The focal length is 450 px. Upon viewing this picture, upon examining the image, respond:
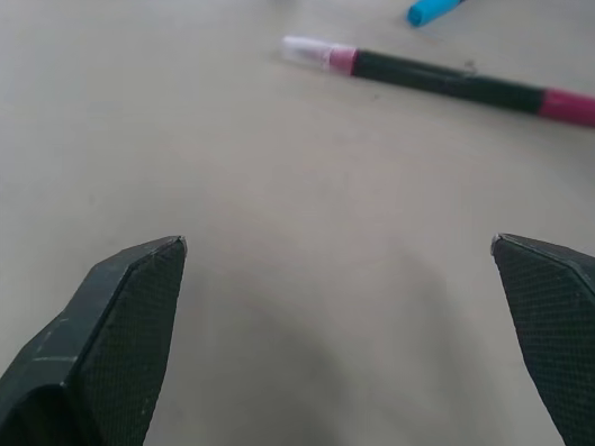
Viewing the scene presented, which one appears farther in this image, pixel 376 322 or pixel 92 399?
pixel 376 322

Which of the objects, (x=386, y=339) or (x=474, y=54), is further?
(x=474, y=54)

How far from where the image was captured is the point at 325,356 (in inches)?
4.48

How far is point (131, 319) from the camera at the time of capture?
7.0 centimetres

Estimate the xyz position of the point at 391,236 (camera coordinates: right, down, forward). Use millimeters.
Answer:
(29, 4, 139)

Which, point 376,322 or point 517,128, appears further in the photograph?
point 517,128

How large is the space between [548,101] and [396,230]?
0.093 m

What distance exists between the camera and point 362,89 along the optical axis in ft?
0.601

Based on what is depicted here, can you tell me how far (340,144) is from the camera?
164 millimetres

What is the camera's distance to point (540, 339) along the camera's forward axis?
0.080 m

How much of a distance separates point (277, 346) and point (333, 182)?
0.063 meters

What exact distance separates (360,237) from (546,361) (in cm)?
6.8

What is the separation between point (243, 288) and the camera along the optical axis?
4.80 inches

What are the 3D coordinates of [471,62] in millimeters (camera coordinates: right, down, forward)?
(77, -71, 197)

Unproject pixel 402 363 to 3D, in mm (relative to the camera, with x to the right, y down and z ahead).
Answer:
(27, 36, 112)

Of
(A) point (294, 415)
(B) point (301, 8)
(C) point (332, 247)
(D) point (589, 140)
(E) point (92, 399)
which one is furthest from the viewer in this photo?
(B) point (301, 8)

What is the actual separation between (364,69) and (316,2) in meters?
0.057

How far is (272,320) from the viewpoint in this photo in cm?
11.7

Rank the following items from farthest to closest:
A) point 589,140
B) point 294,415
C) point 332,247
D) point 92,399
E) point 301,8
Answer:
point 301,8
point 589,140
point 332,247
point 294,415
point 92,399

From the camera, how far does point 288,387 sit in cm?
10.6

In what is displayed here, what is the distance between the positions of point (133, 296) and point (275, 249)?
0.213 feet

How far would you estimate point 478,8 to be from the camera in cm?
22.4

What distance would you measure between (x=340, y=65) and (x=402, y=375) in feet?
0.431
